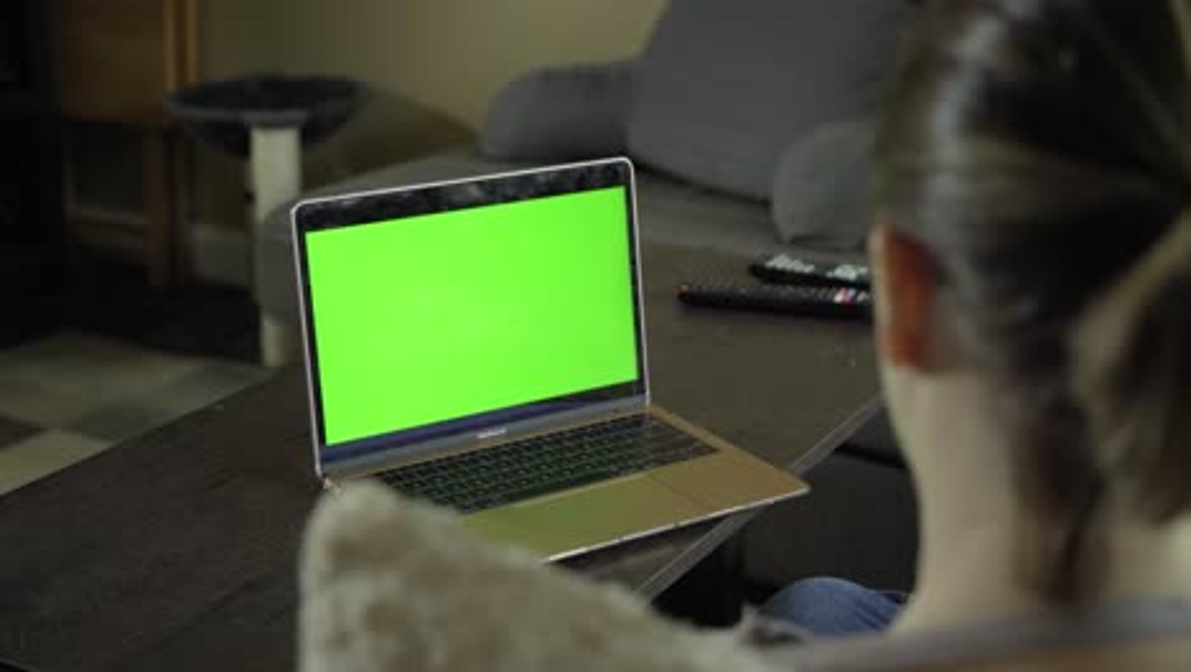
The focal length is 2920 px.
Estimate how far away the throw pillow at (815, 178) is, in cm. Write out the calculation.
Opposite edges: (827, 124), (827, 248)
Physical span across the view ≈ 13.7 cm
Span in the image = 248 - 124 = 124 px
Depth = focal length * physical span / span in the image = 2920 * 13.7 / 124 = 322.6 cm
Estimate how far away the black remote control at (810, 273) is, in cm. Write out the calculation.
Opposite edges: (748, 265), (871, 275)
Physical span across the view ≈ 10.9 cm
Span in the image = sqrt((871 - 748)^2 + (275 - 265)^2) = 123 px
Depth = focal length * physical span / span in the image = 2920 * 10.9 / 123 = 258.8 cm
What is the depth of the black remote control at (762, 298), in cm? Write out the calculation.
Opposite edges: (677, 291), (872, 306)
Physical span across the view ≈ 17.0 cm
Span in the image = sqrt((872 - 677)^2 + (306 - 291)^2) = 196 px
Depth = focal length * physical span / span in the image = 2920 * 17.0 / 196 = 253.3 cm
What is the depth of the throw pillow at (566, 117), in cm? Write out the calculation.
Opposite edges: (483, 121), (628, 108)
Physical span across the view ≈ 18.0 cm
Span in the image = sqrt((628 - 483)^2 + (121 - 108)^2) = 146 px
Depth = focal length * physical span / span in the image = 2920 * 18.0 / 146 = 360.0 cm
